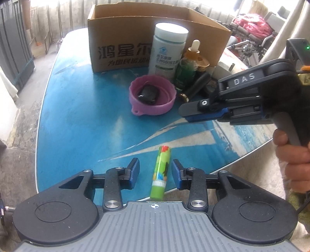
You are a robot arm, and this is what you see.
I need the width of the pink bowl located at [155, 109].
6.8 cm.

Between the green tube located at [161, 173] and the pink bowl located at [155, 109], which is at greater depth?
The pink bowl.

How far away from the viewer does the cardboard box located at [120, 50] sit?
22.4 cm.

